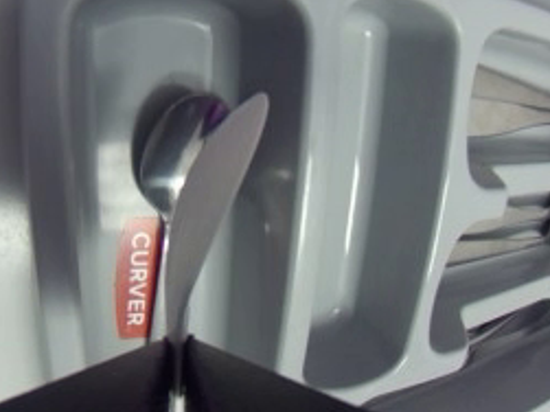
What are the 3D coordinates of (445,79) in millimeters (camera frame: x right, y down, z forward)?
(53, -38, 142)

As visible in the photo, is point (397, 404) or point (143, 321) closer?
point (143, 321)

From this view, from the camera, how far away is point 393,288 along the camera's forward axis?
17.1 cm

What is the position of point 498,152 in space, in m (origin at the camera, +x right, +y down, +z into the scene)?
(0.105, -0.025, 0.215)

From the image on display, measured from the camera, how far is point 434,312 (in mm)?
195

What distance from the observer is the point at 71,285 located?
4.57 inches

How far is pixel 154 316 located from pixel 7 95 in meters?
0.085

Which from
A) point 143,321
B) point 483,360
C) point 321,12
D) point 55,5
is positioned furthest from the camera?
point 483,360

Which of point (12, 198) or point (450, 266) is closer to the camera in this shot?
point (12, 198)

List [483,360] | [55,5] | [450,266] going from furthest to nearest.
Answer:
1. [483,360]
2. [450,266]
3. [55,5]

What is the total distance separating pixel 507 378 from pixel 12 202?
268mm

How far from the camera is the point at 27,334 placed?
5.70 inches

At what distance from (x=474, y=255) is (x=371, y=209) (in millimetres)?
96

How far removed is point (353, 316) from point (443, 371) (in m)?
0.044

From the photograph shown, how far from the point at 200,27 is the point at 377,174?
7.7cm

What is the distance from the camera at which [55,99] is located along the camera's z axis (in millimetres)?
102

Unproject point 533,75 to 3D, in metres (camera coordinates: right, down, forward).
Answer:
(0.133, -0.065, 0.222)

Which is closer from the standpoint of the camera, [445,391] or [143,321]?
[143,321]

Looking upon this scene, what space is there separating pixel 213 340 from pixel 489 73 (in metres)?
0.163

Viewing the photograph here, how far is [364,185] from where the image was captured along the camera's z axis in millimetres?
173

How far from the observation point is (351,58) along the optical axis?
15.8 centimetres

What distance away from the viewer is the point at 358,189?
0.174 m

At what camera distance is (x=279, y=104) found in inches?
5.17
